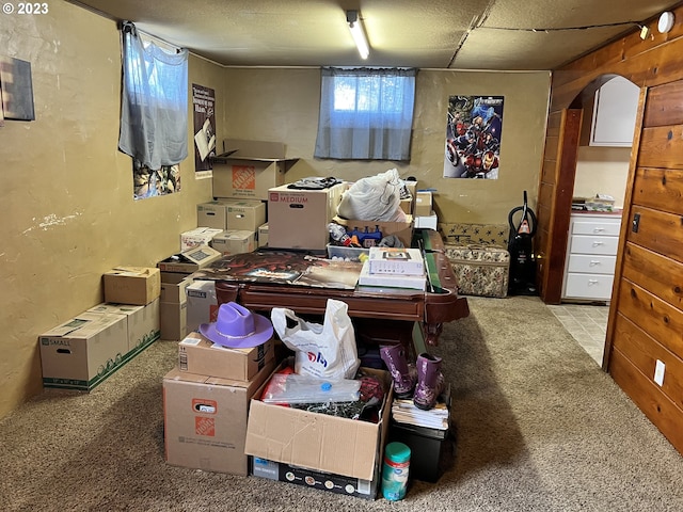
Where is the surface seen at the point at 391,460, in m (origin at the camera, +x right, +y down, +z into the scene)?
(0.21, 0.85, 2.18)

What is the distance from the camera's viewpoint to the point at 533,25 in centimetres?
339

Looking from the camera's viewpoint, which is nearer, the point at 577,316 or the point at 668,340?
the point at 668,340

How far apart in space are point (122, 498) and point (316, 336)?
1.02 meters

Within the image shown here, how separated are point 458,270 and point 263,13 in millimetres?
3099

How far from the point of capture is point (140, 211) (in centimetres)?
392

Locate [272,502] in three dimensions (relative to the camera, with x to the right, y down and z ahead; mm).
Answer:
(-282, 1014, 2148)

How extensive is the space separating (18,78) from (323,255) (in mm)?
1834

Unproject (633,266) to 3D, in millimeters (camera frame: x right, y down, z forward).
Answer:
(1813, 63, 3252)

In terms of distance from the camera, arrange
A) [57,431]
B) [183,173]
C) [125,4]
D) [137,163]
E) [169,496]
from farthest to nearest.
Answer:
[183,173]
[137,163]
[125,4]
[57,431]
[169,496]

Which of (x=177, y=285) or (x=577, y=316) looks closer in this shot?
(x=177, y=285)

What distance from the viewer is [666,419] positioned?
108 inches

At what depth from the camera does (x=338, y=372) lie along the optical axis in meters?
2.36

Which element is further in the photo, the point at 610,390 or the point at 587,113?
the point at 587,113

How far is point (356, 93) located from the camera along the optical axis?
5.39 meters

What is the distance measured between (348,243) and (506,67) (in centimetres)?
301

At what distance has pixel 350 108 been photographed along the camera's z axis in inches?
214

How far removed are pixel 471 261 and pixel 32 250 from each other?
3.82m

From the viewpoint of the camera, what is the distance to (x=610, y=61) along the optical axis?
12.5 ft

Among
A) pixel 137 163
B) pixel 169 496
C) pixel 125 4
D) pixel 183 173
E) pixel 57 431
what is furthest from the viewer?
pixel 183 173

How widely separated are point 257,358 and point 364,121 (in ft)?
12.0

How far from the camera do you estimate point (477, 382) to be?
132 inches

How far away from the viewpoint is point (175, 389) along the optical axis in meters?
2.30
